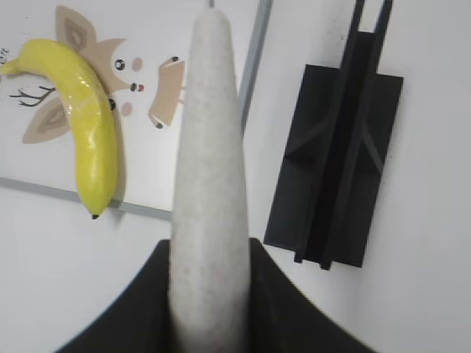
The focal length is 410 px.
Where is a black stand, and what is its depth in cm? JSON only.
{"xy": [323, 205], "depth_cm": 22.3}
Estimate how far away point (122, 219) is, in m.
0.38
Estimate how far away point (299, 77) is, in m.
0.35
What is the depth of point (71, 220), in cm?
38.6
